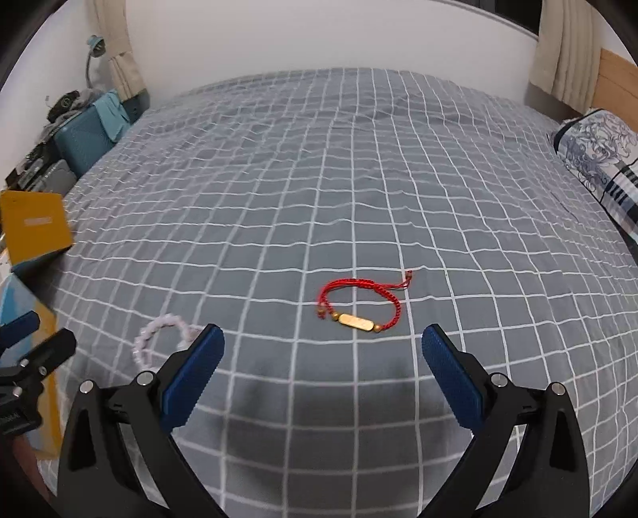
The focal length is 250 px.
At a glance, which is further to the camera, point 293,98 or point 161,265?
point 293,98

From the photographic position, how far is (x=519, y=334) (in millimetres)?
181

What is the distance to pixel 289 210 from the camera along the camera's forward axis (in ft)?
1.033

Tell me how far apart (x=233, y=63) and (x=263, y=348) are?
104.1cm

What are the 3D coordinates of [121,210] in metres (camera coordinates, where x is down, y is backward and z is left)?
(-0.097, -0.355, 0.408)

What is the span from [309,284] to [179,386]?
0.569 ft

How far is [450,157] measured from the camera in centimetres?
41.7

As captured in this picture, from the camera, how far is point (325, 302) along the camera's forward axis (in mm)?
216

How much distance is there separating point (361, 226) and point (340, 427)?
0.701ft

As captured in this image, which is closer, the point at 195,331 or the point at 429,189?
the point at 195,331

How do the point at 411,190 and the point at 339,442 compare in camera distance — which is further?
the point at 411,190

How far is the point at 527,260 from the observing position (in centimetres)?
24.1

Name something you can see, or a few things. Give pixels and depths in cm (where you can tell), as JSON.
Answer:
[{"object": "patterned pillow", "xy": [602, 159]}, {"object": "gold bar", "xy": [356, 322], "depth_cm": 20.2}]

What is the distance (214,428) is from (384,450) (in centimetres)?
13.0

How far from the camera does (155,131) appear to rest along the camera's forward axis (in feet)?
2.032

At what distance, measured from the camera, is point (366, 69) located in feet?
2.183

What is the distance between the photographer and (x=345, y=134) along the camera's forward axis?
477 millimetres

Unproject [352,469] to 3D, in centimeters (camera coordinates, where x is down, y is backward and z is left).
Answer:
(15.1, -12.8, -1.9)
